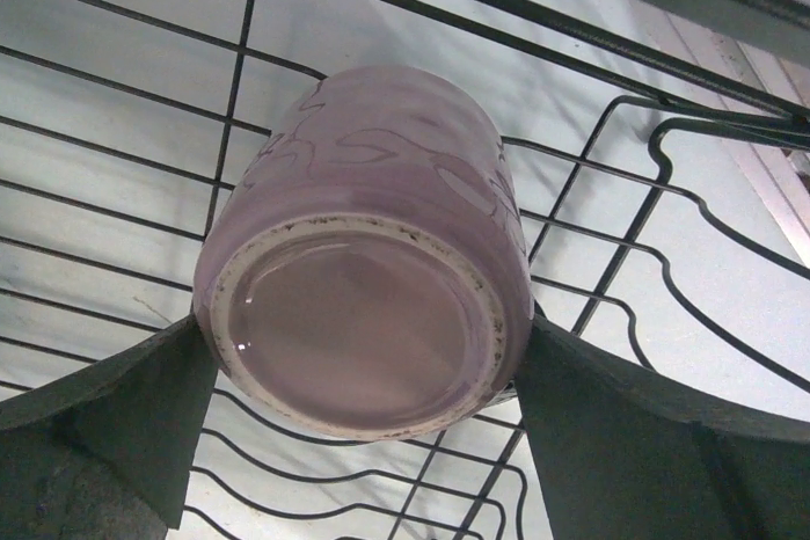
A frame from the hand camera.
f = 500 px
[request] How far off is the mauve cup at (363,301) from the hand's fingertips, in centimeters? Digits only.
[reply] 3.9
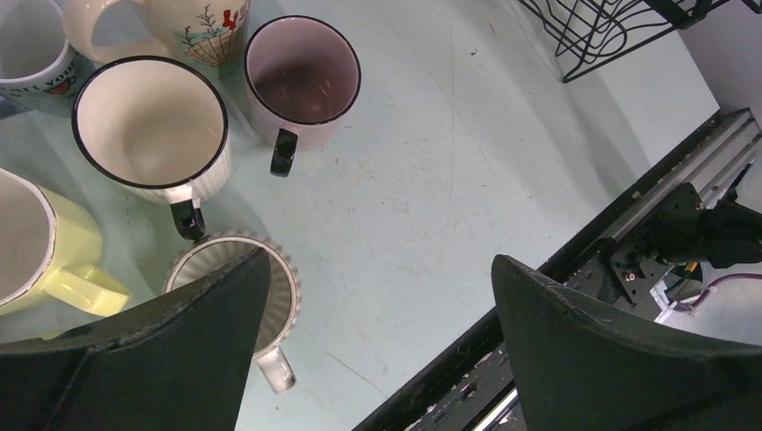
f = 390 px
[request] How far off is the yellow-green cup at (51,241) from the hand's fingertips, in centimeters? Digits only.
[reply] 18.4
